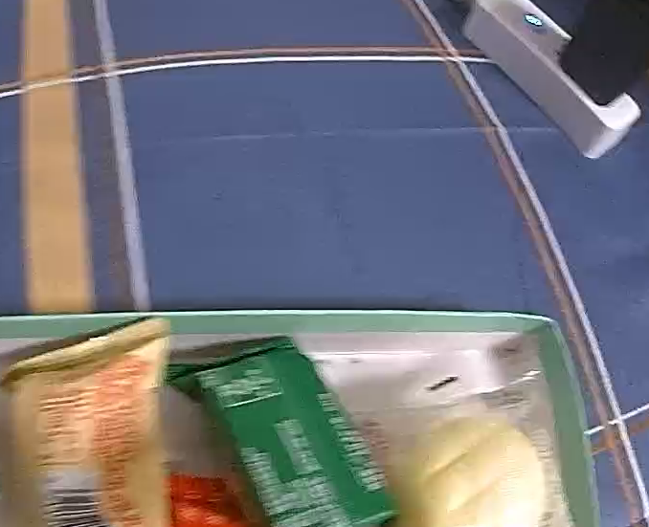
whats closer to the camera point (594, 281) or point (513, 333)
point (513, 333)
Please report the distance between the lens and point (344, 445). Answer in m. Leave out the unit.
0.180
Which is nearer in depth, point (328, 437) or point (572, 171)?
point (328, 437)
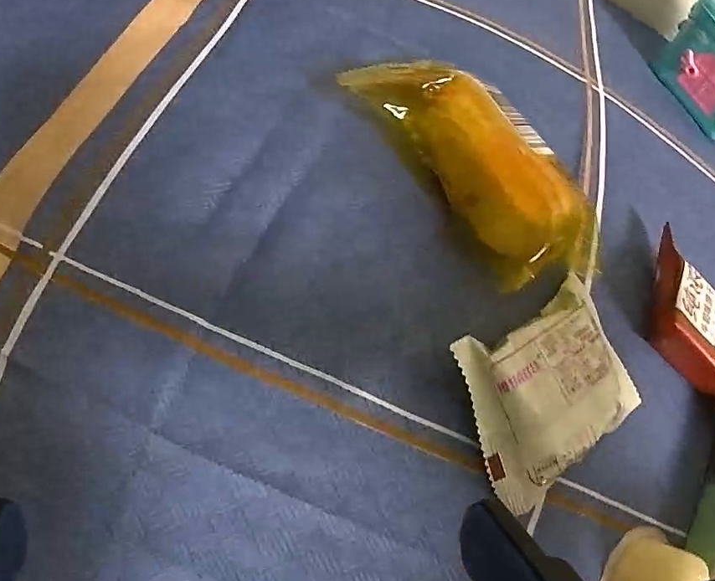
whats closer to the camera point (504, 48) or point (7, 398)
point (7, 398)
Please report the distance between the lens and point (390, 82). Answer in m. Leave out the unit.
0.191
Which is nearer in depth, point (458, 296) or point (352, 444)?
point (352, 444)
